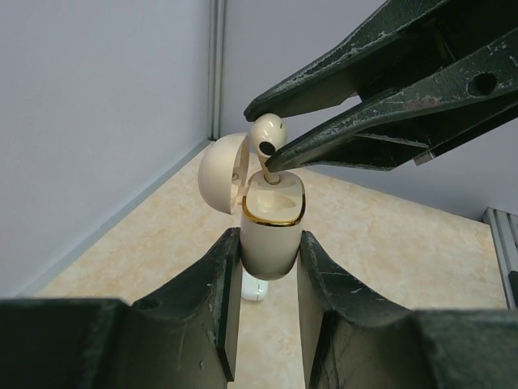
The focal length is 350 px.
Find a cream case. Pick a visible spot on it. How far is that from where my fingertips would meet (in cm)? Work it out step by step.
Where the fingertips would meet: pixel (267, 240), depth: about 14.9 cm
Cream case: pixel (273, 202), depth: about 12.4 cm
Ahead = object depth - fingertip depth = 12.4 - 14.9 = -2.5 cm
Right of the fingertips: about 0.2 cm
Down from the fingertips: about -1.7 cm
Distance = sqrt(ahead^2 + right^2 + down^2) = sqrt((-2.5)^2 + 0.2^2 + (-1.7)^2) = 3.0 cm
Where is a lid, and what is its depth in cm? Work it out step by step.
Pixel: (222, 170)
Edge pixels: (216, 209), (229, 135)
Span in the image = sqrt((229 - 216)^2 + (209 - 135)^2) = 75 px
Real span: about 2.7 cm
Distance = focal length * real span / span in the image = 350 * 2.7 / 75 = 12.6 cm
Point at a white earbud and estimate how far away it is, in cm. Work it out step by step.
Pixel: (268, 131)
Edge pixels: (257, 153), (285, 143)
Span in the image = sqrt((285 - 257)^2 + (153 - 143)^2) = 30 px
Real span: about 1.2 cm
Distance = focal length * real span / span in the image = 350 * 1.2 / 30 = 14.0 cm
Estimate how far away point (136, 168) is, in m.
0.732
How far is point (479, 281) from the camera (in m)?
0.646
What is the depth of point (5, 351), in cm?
3.1
